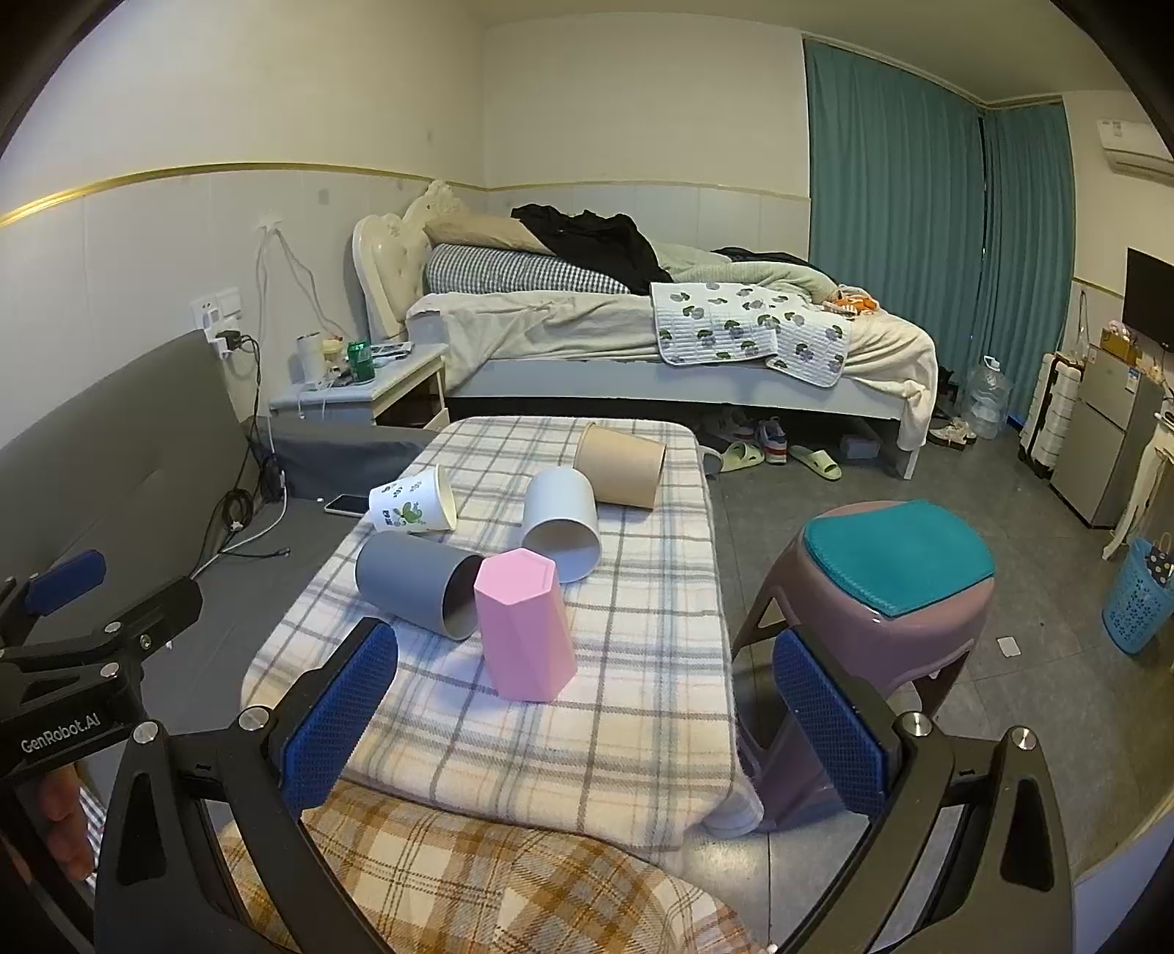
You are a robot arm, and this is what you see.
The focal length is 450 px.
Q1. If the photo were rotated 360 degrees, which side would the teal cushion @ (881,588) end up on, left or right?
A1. right

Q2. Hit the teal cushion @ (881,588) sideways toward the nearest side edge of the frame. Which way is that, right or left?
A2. right

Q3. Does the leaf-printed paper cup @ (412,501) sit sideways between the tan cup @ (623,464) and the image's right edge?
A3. no

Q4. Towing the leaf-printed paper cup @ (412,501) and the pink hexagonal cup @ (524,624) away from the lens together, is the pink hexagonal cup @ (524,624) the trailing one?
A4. yes

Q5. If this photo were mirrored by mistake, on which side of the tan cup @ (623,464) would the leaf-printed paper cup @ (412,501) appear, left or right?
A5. right

